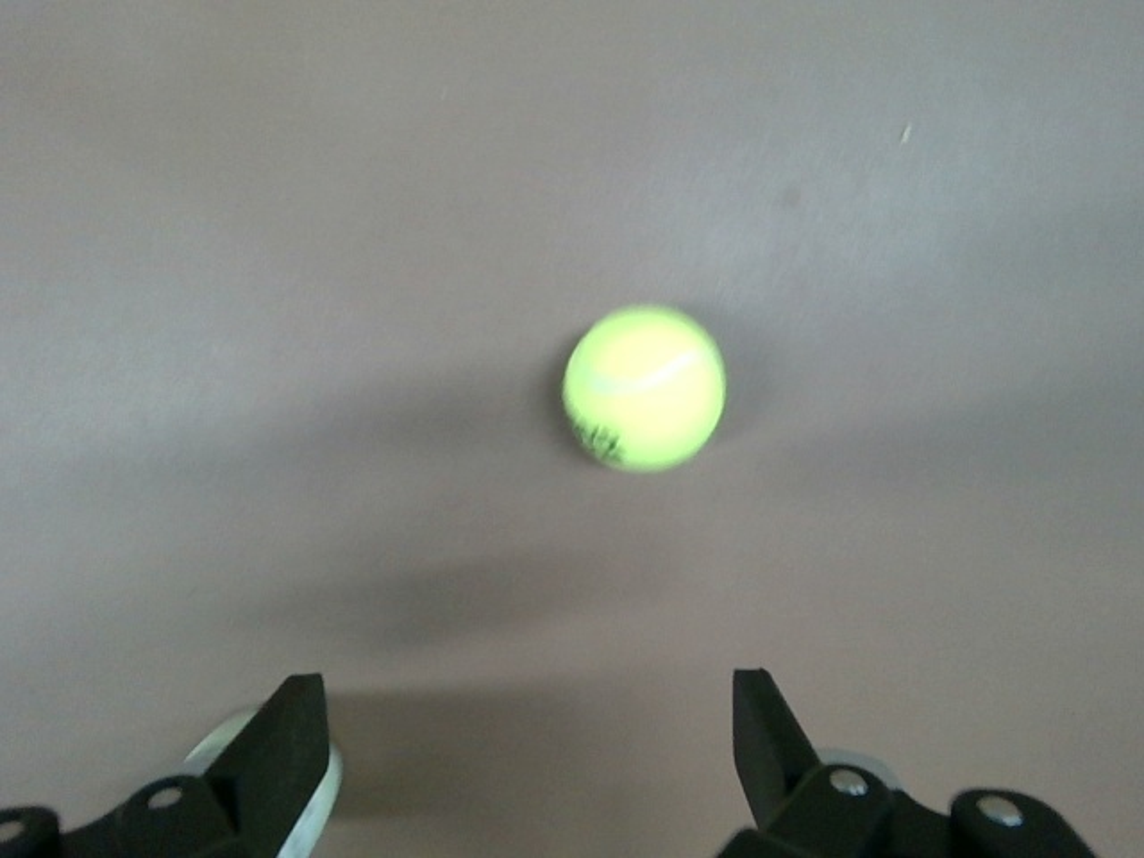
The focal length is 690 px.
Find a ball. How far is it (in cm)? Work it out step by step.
Pixel: (642, 386)
Endpoints: (644, 306), (644, 471)
Size in the image = 471 - 306 = 165 px
True size ≈ 6.8 cm
Depth = focal length × true size / size in the image = 690 × 6.8 / 165 = 28.4 cm
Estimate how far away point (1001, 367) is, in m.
0.323
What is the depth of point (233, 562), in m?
0.349
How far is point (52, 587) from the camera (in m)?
0.354
